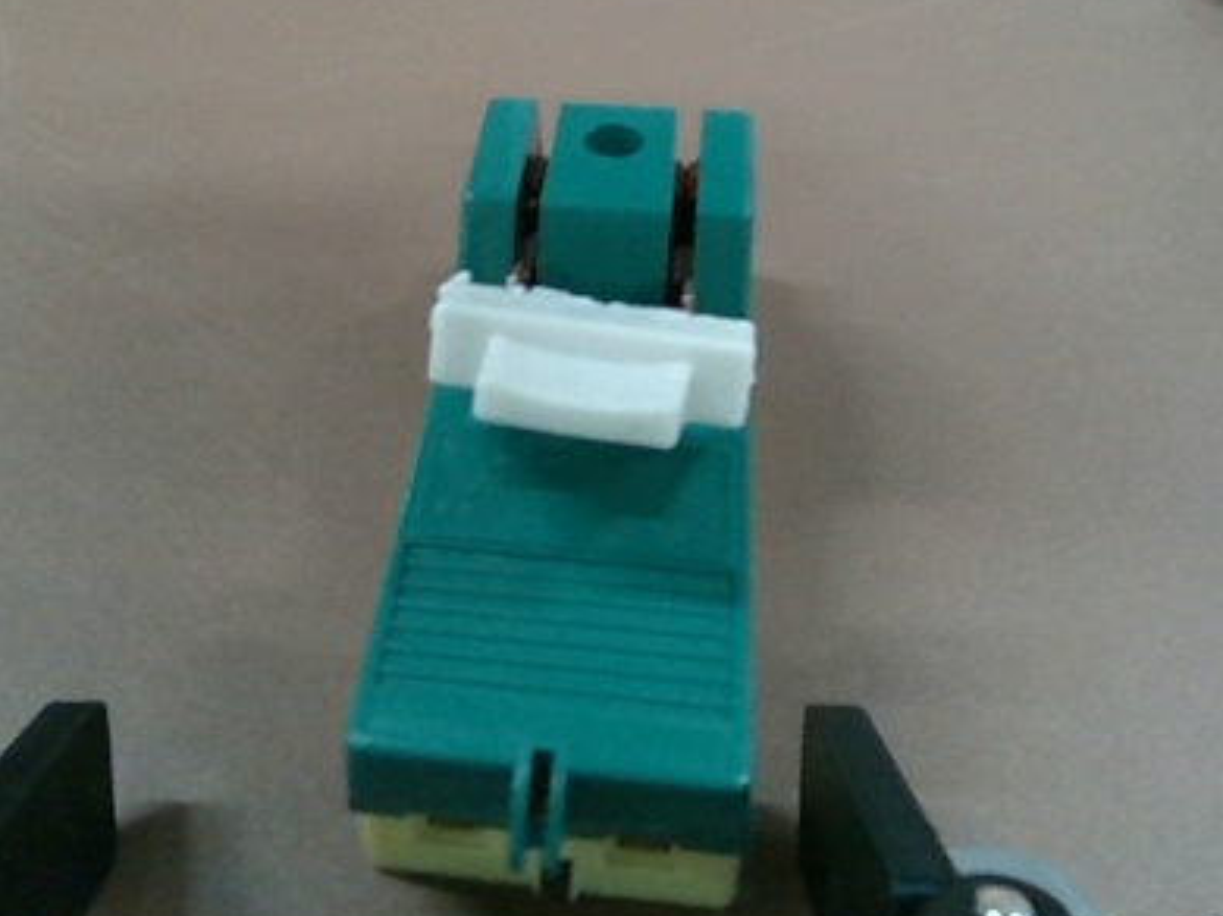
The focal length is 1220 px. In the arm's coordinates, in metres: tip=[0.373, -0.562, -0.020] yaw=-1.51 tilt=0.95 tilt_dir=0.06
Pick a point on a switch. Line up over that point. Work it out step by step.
Switch: at (569, 591)
Spot straight below the gripper: (457, 780)
Error right in the picture ≈ 0.015 m
Error up in the picture ≈ 0.002 m
Picture right, in the arm's axes = (cos(yaw), sin(yaw)) = (cos(-1.51), sin(-1.51)) = (0.061, -0.998)
Picture up, in the arm's axes = (-sin(yaw), cos(yaw)) = (0.998, 0.061)
Move = error right * picture right + error up * picture up = 0.015 * (0.061, -0.998) + 0.002 * (0.998, 0.061) = (0.003, -0.015) m
Target = tip + move = (0.373, -0.562) + (0.003, -0.015) = (0.376, -0.577) m
Distance to move = sqrt(0.003^2 + (-0.015)^2) = 0.015 m
Lined up before moving (within 0.02 m)? 0.015 < 0.02, so yes
